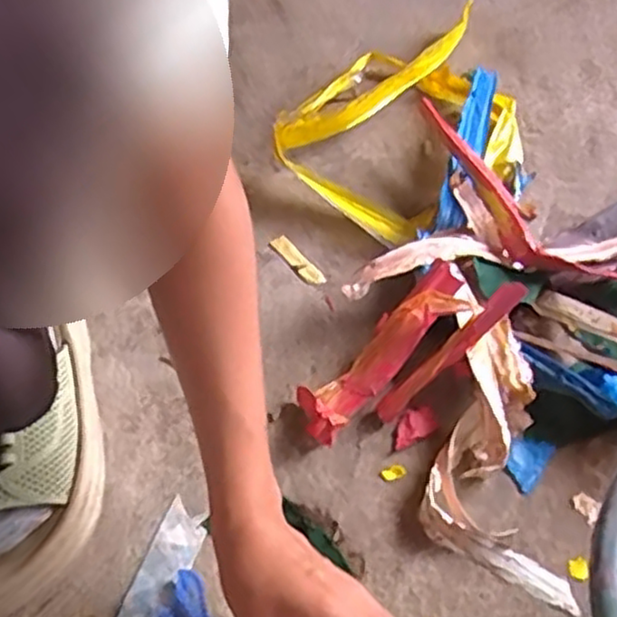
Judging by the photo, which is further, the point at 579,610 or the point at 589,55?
the point at 589,55

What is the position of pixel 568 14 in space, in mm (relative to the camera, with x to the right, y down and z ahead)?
(322, -364, 855)

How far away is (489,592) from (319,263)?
0.960 ft

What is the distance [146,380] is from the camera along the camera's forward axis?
1.793ft

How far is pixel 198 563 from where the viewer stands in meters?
0.464

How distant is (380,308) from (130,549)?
25.9 centimetres

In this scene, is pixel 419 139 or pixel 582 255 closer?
pixel 582 255

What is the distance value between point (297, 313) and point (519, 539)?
23.9 cm

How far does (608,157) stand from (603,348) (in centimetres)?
26.3

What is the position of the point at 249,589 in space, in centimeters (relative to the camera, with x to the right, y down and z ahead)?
(-3.0, 14.4, 37.7)

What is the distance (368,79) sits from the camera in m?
0.785

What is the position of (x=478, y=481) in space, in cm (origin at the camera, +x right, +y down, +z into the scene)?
(11.9, 12.0, 49.8)

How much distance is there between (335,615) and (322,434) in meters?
0.165

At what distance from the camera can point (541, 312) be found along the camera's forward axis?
0.571m

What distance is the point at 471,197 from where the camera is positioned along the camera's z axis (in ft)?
1.992

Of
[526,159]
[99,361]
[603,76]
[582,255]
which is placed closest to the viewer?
[99,361]

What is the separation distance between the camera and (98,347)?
56.3 cm

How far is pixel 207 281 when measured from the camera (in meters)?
0.383

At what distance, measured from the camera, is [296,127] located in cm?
66.1

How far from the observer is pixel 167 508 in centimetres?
48.7

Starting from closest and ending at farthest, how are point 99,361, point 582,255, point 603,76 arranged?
1. point 99,361
2. point 582,255
3. point 603,76

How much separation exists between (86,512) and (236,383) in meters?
0.154
